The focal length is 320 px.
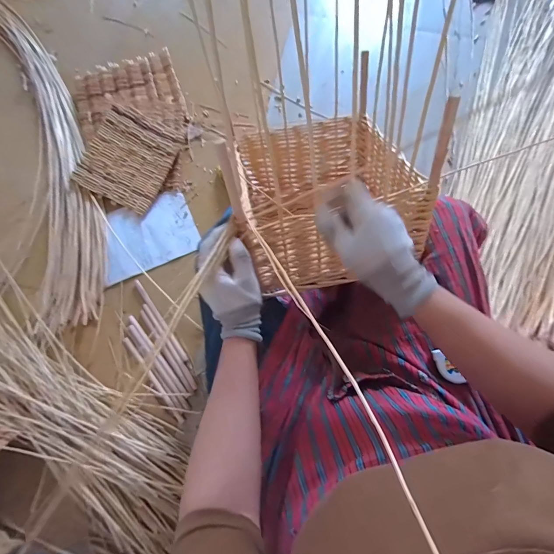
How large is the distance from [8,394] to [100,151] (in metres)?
0.699

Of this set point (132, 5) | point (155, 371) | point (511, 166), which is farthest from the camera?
point (132, 5)

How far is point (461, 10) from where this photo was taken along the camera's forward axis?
112.0 cm

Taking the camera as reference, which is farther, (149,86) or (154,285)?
(149,86)

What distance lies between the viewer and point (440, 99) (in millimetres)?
1040

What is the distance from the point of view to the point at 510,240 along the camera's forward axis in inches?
34.29

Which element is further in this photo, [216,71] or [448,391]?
[216,71]

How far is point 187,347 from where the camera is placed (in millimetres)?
866

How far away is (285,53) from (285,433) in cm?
120.3

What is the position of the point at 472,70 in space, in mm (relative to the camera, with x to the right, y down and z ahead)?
(633, -667, 1035)

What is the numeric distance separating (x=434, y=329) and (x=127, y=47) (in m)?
1.321

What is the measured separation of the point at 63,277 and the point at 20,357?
0.751 ft

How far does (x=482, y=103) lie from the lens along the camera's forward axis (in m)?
1.025

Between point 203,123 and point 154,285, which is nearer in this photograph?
point 154,285

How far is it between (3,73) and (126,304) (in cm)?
92.4

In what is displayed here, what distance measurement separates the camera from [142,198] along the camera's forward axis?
95.1 cm

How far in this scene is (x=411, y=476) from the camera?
0.244 metres

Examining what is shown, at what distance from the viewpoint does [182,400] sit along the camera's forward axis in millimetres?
827

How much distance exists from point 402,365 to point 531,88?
1097mm

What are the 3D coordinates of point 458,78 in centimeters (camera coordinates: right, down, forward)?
(58.4, -63.6, 102.7)

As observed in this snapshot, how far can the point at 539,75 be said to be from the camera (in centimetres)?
102.4

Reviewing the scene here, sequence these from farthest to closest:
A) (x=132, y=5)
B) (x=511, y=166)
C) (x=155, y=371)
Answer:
(x=132, y=5)
(x=511, y=166)
(x=155, y=371)

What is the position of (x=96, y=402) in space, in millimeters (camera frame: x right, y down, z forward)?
(-451, 314, 801)
